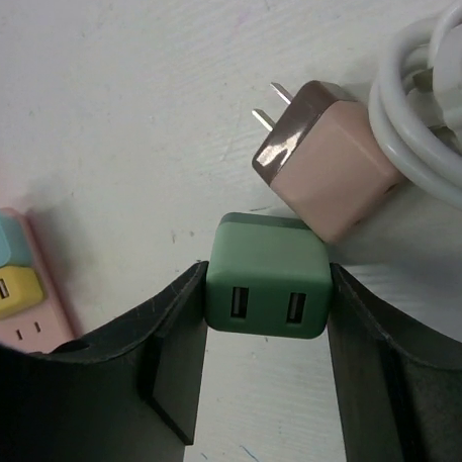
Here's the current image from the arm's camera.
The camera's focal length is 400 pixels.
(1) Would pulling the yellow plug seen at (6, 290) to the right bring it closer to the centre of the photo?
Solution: yes
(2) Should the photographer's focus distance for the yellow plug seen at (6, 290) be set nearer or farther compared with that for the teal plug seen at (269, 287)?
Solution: farther
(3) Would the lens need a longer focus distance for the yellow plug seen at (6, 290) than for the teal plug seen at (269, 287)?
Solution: yes
